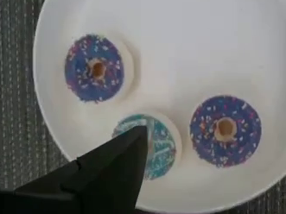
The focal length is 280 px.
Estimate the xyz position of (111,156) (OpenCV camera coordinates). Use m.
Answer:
(-0.008, 0.014, 0.082)

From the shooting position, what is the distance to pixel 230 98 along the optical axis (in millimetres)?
169

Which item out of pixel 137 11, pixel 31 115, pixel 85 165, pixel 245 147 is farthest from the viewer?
pixel 31 115

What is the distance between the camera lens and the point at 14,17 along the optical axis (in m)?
0.237

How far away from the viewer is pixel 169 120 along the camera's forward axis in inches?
7.56

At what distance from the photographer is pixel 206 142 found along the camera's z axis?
17.8cm

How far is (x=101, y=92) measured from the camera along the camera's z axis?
19.7cm

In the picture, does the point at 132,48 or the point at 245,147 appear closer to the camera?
the point at 245,147

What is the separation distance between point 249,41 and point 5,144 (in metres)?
0.207

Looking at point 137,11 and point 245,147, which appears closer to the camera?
point 245,147

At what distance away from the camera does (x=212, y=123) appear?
175mm

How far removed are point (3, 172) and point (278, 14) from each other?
244 millimetres

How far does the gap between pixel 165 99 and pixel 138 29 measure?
0.053 metres

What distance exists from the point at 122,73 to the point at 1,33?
116 millimetres

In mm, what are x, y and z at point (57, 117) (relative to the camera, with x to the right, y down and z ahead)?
(-58, 7, 211)

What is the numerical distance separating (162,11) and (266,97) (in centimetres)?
9.4

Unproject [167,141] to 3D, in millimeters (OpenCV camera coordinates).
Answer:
(16, 23, 185)

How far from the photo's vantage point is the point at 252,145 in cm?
16.9

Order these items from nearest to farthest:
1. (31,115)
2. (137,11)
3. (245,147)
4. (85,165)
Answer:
(85,165) < (245,147) < (137,11) < (31,115)

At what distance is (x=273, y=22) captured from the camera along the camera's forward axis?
0.171 m

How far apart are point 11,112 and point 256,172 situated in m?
0.193

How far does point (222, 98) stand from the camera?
17.1cm

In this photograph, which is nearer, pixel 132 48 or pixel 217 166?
pixel 217 166
